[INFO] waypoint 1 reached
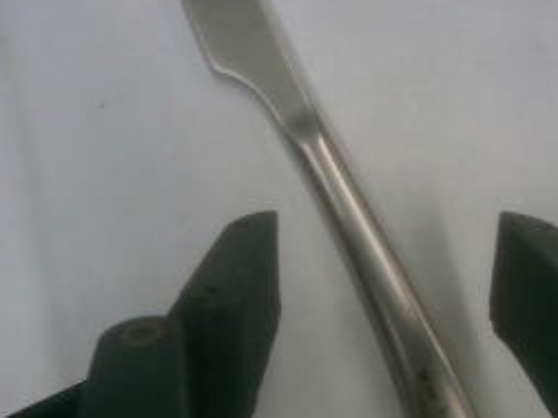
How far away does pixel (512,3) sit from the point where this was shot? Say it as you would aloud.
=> thirteen centimetres
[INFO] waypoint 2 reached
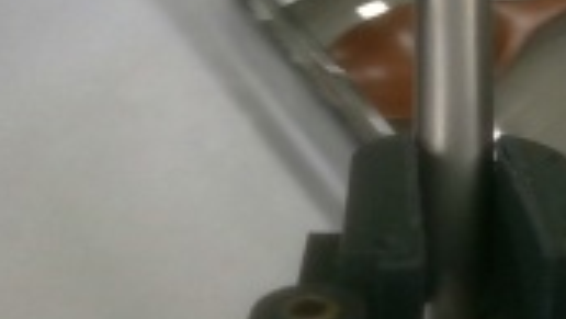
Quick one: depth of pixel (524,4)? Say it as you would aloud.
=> twenty-three centimetres
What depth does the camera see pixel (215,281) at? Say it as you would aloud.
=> twenty-four centimetres
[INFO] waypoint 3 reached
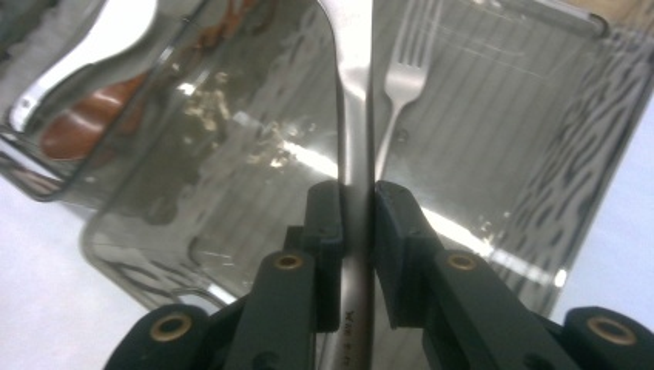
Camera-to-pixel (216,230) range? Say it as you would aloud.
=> twenty centimetres
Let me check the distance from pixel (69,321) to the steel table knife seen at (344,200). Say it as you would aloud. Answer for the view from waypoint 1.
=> eight centimetres
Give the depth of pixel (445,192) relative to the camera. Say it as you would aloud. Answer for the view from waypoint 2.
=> nine centimetres
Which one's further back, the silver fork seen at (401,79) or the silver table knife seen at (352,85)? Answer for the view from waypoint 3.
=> the silver fork
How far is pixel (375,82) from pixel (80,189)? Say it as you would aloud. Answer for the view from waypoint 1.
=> nine centimetres
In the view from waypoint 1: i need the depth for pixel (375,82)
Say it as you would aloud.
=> fourteen centimetres
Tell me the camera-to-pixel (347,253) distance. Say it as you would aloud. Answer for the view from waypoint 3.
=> nine centimetres
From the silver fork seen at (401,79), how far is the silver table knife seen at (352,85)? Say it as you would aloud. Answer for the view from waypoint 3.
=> fourteen centimetres
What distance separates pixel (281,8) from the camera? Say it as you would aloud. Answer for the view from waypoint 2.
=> twenty-six centimetres
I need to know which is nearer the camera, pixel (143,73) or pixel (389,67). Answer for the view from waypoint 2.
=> pixel (389,67)
